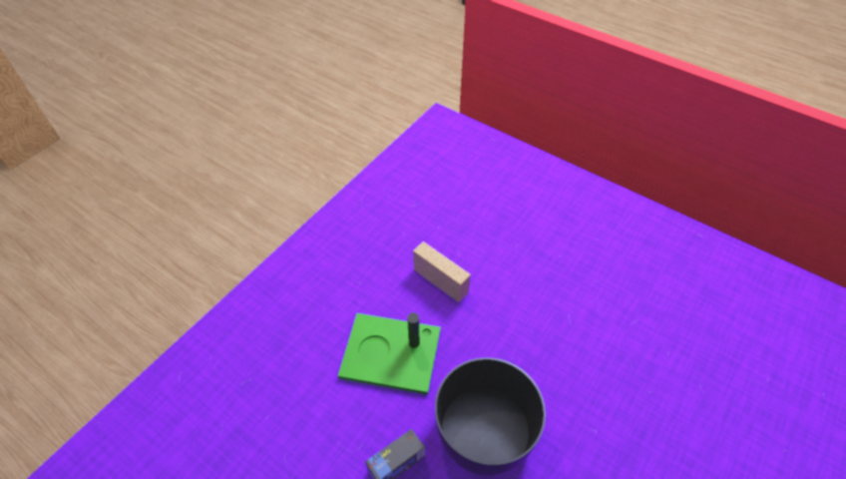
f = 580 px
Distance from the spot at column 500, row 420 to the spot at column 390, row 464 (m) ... 0.134 metres
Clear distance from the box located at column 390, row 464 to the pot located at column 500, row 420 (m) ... 0.018 metres
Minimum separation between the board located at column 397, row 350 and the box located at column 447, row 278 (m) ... 0.046 metres
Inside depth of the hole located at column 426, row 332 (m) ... 0.004 metres
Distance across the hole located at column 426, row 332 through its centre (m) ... 0.011 metres
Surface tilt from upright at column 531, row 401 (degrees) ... 6°
